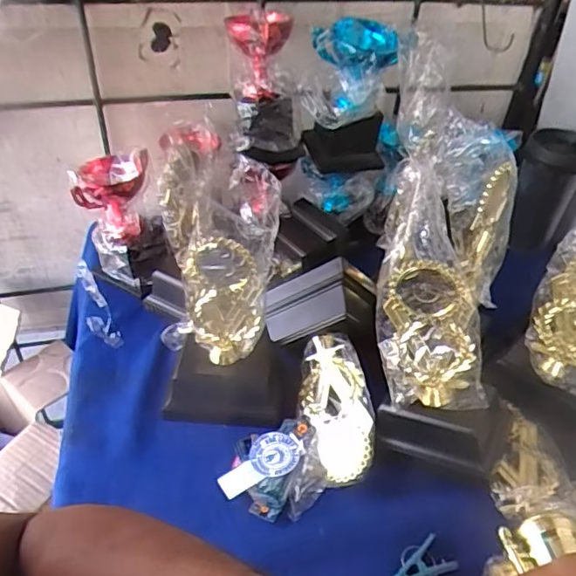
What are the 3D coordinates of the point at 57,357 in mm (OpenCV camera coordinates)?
(-345, 104, 807)

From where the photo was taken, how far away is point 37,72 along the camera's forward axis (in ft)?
2.122

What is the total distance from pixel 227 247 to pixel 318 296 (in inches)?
5.94

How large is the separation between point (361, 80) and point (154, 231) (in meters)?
0.301

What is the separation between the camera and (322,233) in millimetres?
627

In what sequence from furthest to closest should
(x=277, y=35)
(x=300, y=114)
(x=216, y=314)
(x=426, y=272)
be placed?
(x=300, y=114)
(x=277, y=35)
(x=216, y=314)
(x=426, y=272)

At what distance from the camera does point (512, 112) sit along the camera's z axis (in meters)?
0.836

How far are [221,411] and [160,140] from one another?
14.43 inches

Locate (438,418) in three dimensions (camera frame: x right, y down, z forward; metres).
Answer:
(0.138, 0.119, 0.493)

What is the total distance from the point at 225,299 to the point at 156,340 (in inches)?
6.21

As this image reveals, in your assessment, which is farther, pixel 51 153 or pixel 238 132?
pixel 51 153

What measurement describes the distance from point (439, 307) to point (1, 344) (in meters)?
0.640

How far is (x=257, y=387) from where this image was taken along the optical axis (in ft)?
1.792

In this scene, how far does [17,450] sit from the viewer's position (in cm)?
69.3

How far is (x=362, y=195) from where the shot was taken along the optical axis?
0.728m

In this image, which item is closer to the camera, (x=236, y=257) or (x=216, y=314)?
(x=236, y=257)

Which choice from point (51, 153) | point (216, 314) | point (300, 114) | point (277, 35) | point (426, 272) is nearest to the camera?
point (426, 272)

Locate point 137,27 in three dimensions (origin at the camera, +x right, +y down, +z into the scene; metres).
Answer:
(-0.185, -0.320, 0.663)

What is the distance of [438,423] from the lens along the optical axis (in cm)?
49.3

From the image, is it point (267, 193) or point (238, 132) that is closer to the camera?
point (267, 193)

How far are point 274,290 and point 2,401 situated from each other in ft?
1.623

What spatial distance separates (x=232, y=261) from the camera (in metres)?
0.460

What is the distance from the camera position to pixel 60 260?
0.846m
